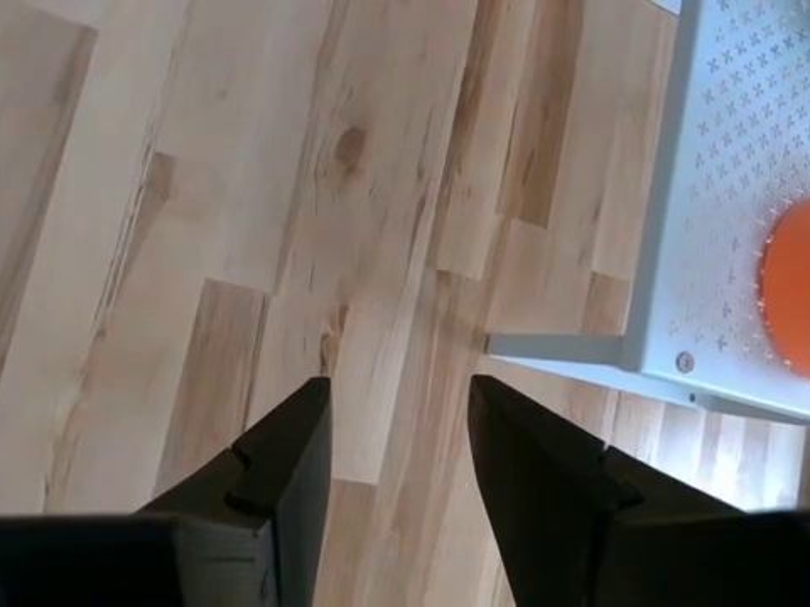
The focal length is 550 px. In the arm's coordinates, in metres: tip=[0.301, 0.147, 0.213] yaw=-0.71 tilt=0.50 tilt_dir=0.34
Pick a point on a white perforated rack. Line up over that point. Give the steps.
White perforated rack: at (773, 117)
Going straight down, the gripper lands at: (270, 362)
Gap right in the image: about 0.232 m
Gap up in the image: about 0.126 m
Image right, in the arm's axes = (cos(yaw), sin(yaw)) = (cos(-0.71), sin(-0.71)) = (0.758, -0.652)
Image up, in the arm's axes = (-sin(yaw), cos(yaw)) = (0.652, 0.758)
Move = gap right * image right + gap up * image up = 0.232 * (0.758, -0.652) + 0.126 * (0.652, 0.758) = (0.258, -0.056) m
New position = tip + move = (0.301, 0.147) + (0.258, -0.056) = (0.559, 0.091) m
Length of the move = sqrt(0.258^2 + (-0.056)^2) = 0.264 m
Lined up already (within 0.02 m)? 0.264 >= 0.02, so no
